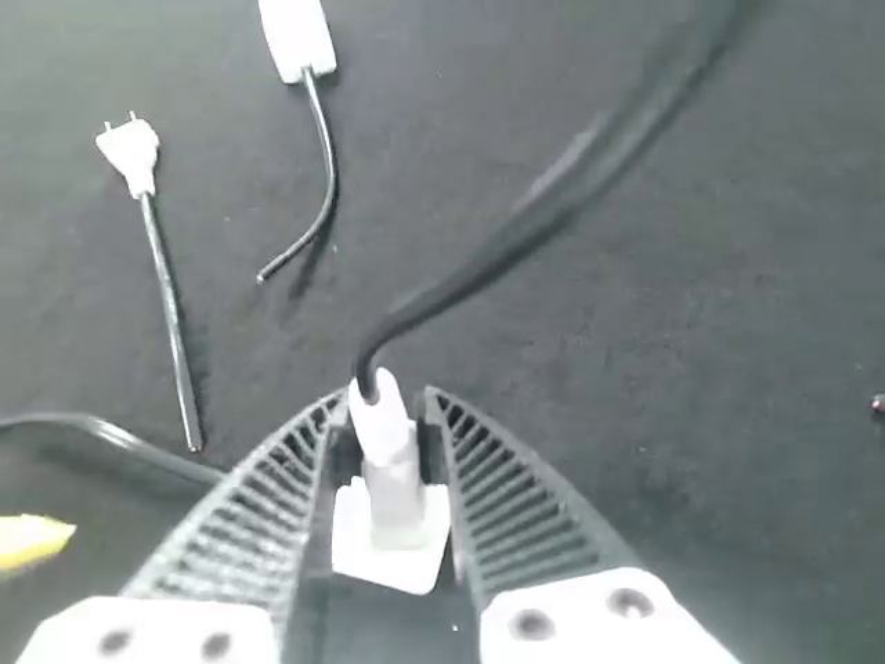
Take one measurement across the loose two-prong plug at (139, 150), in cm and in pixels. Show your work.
Physical size: about 2.3 cm
Opposite edges: (115, 168), (158, 138)
Size in pixels = sqrt((158 - 115)^2 + (168 - 138)^2) = 52 px
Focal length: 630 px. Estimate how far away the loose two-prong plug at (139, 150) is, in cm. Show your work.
Distance = focal length * physical size / size in pixels = 630 * 2.3 / 52 = 27.9 cm
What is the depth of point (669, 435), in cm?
18.3
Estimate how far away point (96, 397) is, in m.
0.220
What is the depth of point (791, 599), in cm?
15.6
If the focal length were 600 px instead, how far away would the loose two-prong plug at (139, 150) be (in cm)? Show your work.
Distance = focal length * physical size / size in pixels = 600 * 2.3 / 52 = 26.5 cm
